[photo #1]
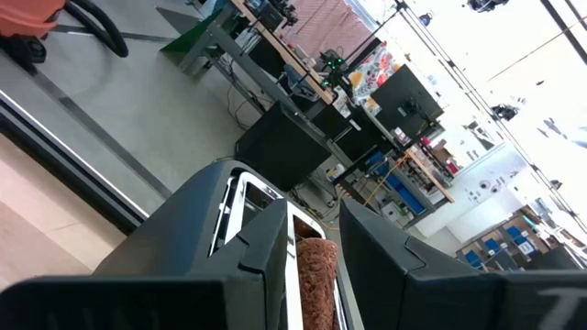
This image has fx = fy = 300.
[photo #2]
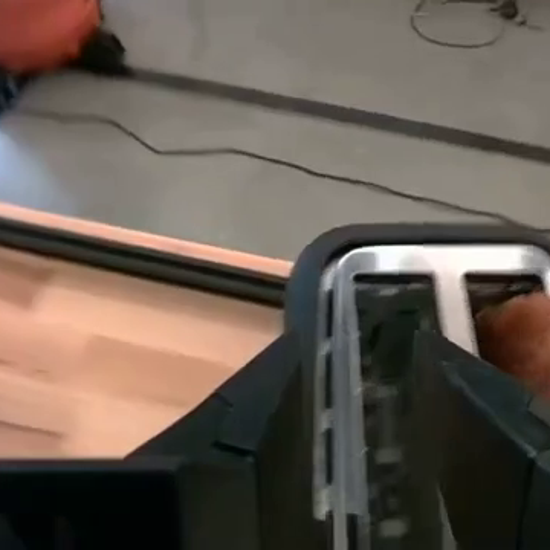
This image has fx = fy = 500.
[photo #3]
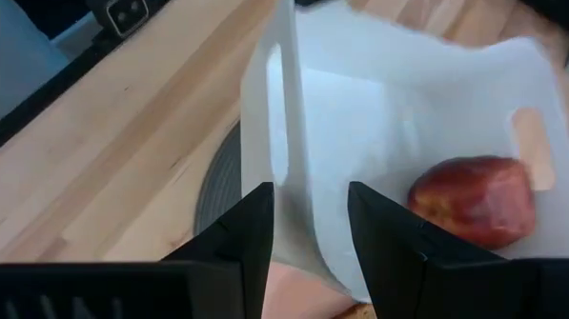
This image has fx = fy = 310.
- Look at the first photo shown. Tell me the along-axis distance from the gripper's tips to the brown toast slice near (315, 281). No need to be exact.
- 0.06 meters
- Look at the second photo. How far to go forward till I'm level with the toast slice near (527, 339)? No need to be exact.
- 0.07 meters
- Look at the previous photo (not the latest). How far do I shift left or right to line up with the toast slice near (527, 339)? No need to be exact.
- right 0.06 meters
